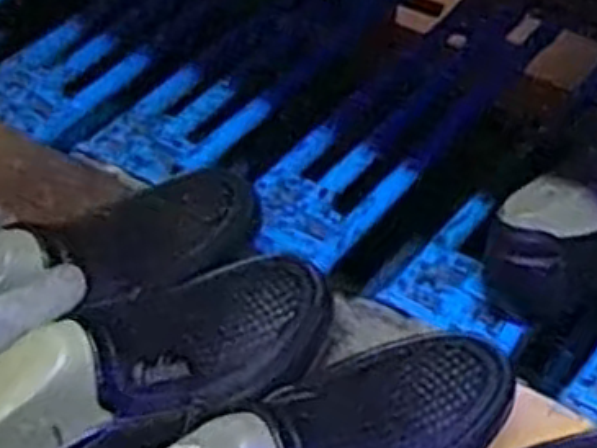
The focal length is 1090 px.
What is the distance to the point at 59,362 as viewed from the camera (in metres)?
0.53

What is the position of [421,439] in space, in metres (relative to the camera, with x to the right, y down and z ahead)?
(0.062, 0.109, 0.543)

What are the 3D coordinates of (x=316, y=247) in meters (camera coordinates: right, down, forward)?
(0.013, 0.017, 0.766)

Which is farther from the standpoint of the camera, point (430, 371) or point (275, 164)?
point (275, 164)

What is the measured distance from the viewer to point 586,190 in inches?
26.54

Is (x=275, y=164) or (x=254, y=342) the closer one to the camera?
(x=254, y=342)

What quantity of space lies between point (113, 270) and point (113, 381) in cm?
8.6

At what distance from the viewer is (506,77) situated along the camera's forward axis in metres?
0.91

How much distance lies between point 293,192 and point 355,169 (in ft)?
0.19

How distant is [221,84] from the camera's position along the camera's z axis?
0.90m

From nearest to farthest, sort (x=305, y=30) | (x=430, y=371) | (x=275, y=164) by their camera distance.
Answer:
(x=430, y=371)
(x=275, y=164)
(x=305, y=30)

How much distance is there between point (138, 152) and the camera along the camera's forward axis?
84.7 centimetres

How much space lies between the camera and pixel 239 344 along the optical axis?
595 millimetres

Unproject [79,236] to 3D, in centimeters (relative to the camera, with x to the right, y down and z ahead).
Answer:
(-12.3, 0.8, 62.1)

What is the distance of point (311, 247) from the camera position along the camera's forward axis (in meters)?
0.76

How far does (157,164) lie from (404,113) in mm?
201

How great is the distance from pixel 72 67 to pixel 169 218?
33.9 cm

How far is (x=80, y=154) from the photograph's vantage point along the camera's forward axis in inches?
32.95

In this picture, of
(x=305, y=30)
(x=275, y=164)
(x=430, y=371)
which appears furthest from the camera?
(x=305, y=30)

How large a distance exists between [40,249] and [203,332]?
10.0 centimetres

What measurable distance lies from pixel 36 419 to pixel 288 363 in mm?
142

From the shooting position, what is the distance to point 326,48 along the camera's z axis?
37.45 inches
